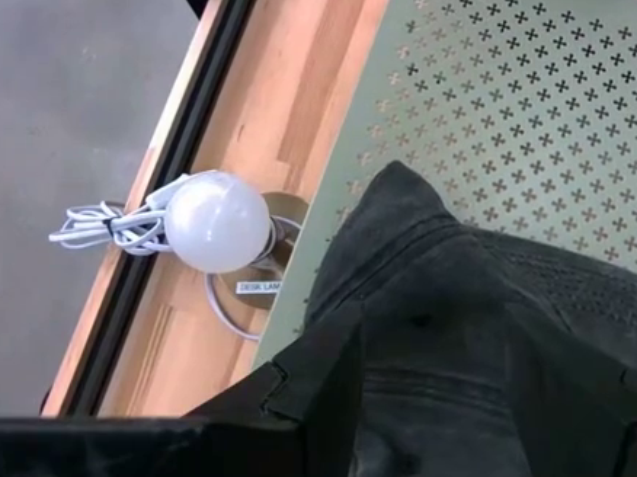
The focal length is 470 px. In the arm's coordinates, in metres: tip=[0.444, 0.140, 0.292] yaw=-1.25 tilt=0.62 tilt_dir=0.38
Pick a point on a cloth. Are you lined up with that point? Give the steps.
Cloth: at (429, 378)
Where the gripper would land if lowered vertically: (424, 353)
Offset right in the picture ≈ 0.002 m
Offset up in the picture ≈ -0.009 m
Picture right, in the arm's axes = (cos(yaw), sin(yaw)) = (cos(-1.25), sin(-1.25)) = (0.315, -0.949)
Picture up, in the arm's axes = (-sin(yaw), cos(yaw)) = (0.949, 0.315)
Move = offset right * picture right + offset up * picture up = 0.002 * (0.315, -0.949) + (-0.009) * (0.949, 0.315) = (-0.008, -0.005) m
Target = tip + move = (0.444, 0.140) + (-0.008, -0.005) = (0.436, 0.135) m
Length of the move = sqrt((-0.008)^2 + (-0.005)^2) = 0.009 m
Lined up (within 0.02 m)? 0.009 < 0.02, so yes
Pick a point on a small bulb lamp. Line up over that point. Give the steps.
Small bulb lamp: at (217, 223)
Where the gripper would land if lowered vertically: (424, 353)
Offset right in the picture ≈ -0.110 m
Offset up in the picture ≈ 0.074 m
Picture right, in the arm's axes = (cos(yaw), sin(yaw)) = (cos(-1.25), sin(-1.25)) = (0.315, -0.949)
Picture up, in the arm's axes = (-sin(yaw), cos(yaw)) = (0.949, 0.315)
Move = offset right * picture right + offset up * picture up = -0.110 * (0.315, -0.949) + 0.074 * (0.949, 0.315) = (0.036, 0.128) m
Target = tip + move = (0.444, 0.140) + (0.036, 0.128) = (0.480, 0.268) m
Length of the move = sqrt(0.036^2 + 0.128^2) = 0.133 m
Lined up before moving (within 0.02 m)? 0.133 >= 0.02, so no
